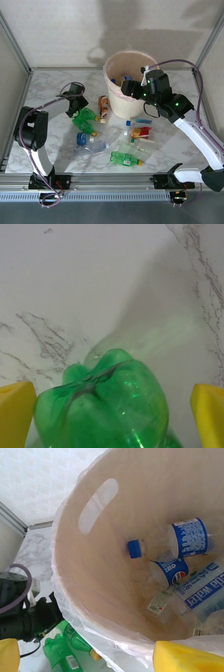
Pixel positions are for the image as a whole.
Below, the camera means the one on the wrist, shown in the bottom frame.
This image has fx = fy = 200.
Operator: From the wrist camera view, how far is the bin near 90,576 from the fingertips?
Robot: It measures 165 mm.
